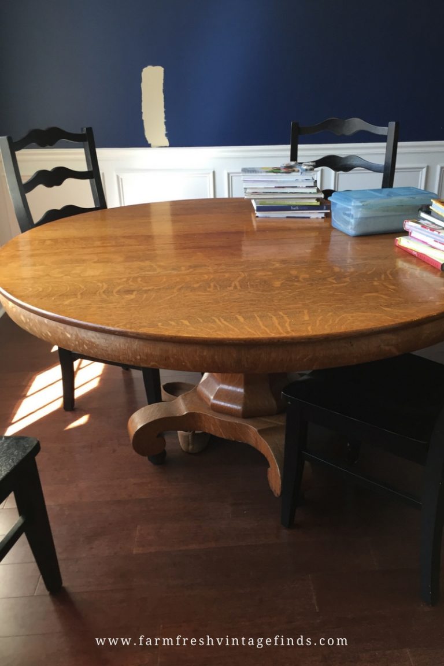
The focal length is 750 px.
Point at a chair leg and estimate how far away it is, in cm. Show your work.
Location: (38, 525)
Opposite edges: (27, 462), (54, 591)
Size in the image = √((54 - 27)² + (591 - 462)²) = 132 px
Physical size ≈ 35.5 cm
Distance = focal length · physical size / size in the image = 750 · 35.5 / 132 = 201.7 cm
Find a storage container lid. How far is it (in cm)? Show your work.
Location: (382, 196)
Opposite edges: (330, 198), (435, 195)
Size in the image = √((435 - 330)² + (198 - 195)²) = 105 px
Physical size ≈ 32.0 cm
Distance = focal length · physical size / size in the image = 750 · 32.0 / 105 = 228.6 cm
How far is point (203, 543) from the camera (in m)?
2.29
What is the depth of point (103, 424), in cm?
291.7
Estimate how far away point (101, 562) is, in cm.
223.6
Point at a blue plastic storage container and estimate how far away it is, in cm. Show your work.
Location: (375, 208)
Opposite edges: (331, 216), (435, 196)
Size in the image = √((435 - 331)² + (216 - 196)²) = 106 px
Physical size ≈ 32.1 cm
Distance = focal length · physical size / size in the image = 750 · 32.1 / 106 = 227.1 cm
